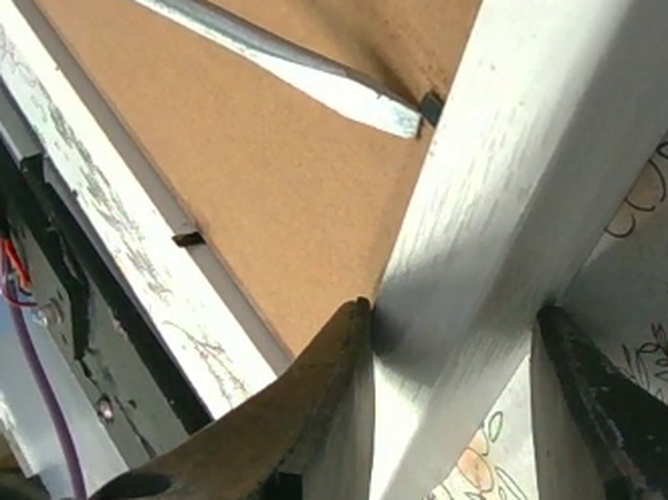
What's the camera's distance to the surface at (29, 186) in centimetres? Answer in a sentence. The distance from the camera to the surface at (29, 186) is 43.8 centimeters.
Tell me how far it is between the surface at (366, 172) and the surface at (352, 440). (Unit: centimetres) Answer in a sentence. The surface at (366, 172) and the surface at (352, 440) are 5.4 centimeters apart.
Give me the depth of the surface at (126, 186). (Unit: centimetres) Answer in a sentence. Looking through the camera, the surface at (126, 186) is about 22.7 centimeters away.
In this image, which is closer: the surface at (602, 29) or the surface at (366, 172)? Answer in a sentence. Depth-wise, of the surface at (602, 29) and the surface at (366, 172), the nearer is the surface at (602, 29).
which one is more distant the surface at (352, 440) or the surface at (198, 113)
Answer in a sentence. In terms of distance to the camera, between the surface at (352, 440) and the surface at (198, 113) the larger belongs to the surface at (198, 113).
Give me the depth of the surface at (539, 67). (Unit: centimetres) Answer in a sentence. In this image, the depth of the surface at (539, 67) is roughly 9.1 centimeters.
